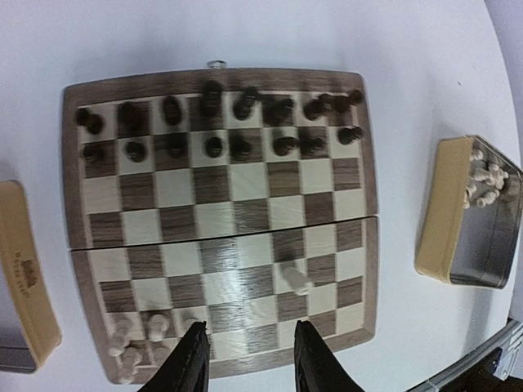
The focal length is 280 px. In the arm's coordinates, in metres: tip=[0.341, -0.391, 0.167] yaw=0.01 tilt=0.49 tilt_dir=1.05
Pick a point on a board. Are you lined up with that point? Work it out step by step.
Board: pixel (191, 236)
Where the gripper would land: (211, 252)
Gap right in the picture ≈ -0.016 m
Gap up in the picture ≈ 0.013 m
Picture right, in the arm's axes = (cos(yaw), sin(yaw)) = (cos(0.01), sin(0.01)) = (1.000, 0.010)
Picture up, in the arm's axes = (-sin(yaw), cos(yaw)) = (-0.010, 1.000)
Move = gap right × picture right + gap up × picture up = -0.016 × (1.000, 0.010) + 0.013 × (-0.010, 1.000) = (-0.016, 0.013) m
Target = tip + move = (0.341, -0.391) + (-0.016, 0.013) = (0.325, -0.378) m
Length of the move = √((-0.016)² + 0.013²) = 0.021 m
Lined up (within 0.02 m)? 0.021 ≥ 0.02, so no
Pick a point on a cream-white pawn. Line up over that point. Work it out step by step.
Cream-white pawn: pixel (158, 322)
Where the gripper would land: (211, 252)
Gap right in the picture ≈ -0.049 m
Gap up in the picture ≈ -0.060 m
Picture right, in the arm's axes = (cos(yaw), sin(yaw)) = (cos(0.01), sin(0.01)) = (1.000, 0.010)
Picture up, in the arm's axes = (-sin(yaw), cos(yaw)) = (-0.010, 1.000)
Move = gap right × picture right + gap up × picture up = -0.049 × (1.000, 0.010) + (-0.060) × (-0.010, 1.000) = (-0.048, -0.060) m
Target = tip + move = (0.341, -0.391) + (-0.048, -0.060) = (0.293, -0.451) m
Length of the move = √((-0.048)² + (-0.060)²) = 0.077 m
Lined up already (within 0.02 m)? 0.077 ≥ 0.02, so no
